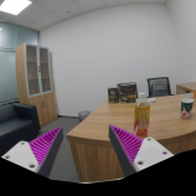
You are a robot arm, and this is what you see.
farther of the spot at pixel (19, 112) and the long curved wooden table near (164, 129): spot at pixel (19, 112)
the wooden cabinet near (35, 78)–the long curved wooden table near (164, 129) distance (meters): 2.22
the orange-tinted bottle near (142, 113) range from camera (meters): 0.42
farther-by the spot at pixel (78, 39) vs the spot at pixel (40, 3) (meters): 0.98
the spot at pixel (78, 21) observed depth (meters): 2.00
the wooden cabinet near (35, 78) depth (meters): 1.90
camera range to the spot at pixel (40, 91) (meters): 2.06
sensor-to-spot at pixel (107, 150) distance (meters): 0.46
